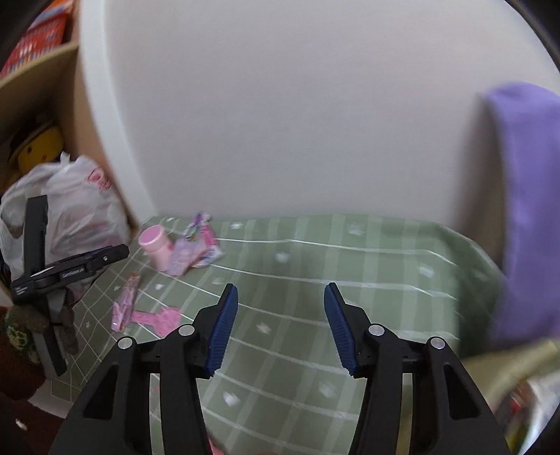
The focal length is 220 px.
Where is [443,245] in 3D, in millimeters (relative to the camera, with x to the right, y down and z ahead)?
(197, 11, 204)

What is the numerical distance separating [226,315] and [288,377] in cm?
14.5

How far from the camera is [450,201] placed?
216 millimetres

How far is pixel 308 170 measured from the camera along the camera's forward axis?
0.914 feet

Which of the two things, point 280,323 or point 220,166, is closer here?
point 280,323

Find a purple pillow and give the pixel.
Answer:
(525, 210)

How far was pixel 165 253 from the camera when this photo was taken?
1.090 ft

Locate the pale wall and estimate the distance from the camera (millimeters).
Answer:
(298, 116), 236 millimeters

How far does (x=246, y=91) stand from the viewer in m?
0.23

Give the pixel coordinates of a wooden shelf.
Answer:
(39,70)

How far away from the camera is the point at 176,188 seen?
398 millimetres

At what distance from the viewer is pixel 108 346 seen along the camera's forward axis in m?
0.20

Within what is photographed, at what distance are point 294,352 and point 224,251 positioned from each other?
190 millimetres

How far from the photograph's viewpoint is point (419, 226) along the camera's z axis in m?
0.22

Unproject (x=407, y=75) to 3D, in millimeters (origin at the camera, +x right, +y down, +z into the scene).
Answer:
(138, -172, 153)

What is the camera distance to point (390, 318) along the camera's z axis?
7.13 inches

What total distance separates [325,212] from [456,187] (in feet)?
0.63

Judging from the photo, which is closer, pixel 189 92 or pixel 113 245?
pixel 189 92

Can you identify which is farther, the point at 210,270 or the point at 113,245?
the point at 113,245

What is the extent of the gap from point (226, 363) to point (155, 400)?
0.10m
